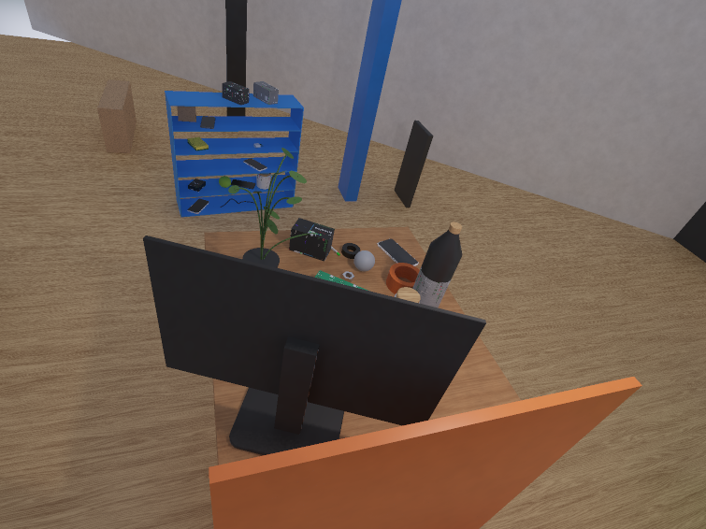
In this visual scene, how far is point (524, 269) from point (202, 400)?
206.5cm

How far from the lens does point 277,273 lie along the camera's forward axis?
23.76 inches

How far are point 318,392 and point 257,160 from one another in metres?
2.03

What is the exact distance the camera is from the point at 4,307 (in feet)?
5.58

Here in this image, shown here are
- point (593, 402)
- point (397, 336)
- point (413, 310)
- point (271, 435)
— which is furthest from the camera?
point (271, 435)

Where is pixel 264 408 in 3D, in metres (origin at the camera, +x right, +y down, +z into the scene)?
(-0.191, 0.311, 0.868)

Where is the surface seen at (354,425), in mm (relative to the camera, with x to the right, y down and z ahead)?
(4, 355, 889)

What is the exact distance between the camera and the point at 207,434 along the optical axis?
1.46 metres

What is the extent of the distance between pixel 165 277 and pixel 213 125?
1.75 metres

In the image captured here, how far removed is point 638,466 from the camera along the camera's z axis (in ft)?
5.55

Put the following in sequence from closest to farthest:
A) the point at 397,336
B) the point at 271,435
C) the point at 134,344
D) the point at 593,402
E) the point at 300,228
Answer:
the point at 397,336 < the point at 593,402 < the point at 271,435 < the point at 300,228 < the point at 134,344

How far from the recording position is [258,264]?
1.980 feet

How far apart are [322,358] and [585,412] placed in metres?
0.50

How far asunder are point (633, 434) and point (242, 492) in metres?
1.95

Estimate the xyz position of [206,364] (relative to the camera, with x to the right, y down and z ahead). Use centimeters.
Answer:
(-28.4, 19.5, 78.2)

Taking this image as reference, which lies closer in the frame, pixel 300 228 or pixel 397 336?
pixel 397 336

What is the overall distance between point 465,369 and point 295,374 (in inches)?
21.27

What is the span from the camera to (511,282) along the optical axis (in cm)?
249.9

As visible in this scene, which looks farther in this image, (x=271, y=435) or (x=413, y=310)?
(x=271, y=435)

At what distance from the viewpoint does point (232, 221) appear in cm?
243.6

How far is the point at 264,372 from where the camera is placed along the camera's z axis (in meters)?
0.77

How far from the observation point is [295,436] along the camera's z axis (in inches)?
32.86

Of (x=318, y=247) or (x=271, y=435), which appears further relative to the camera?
(x=318, y=247)
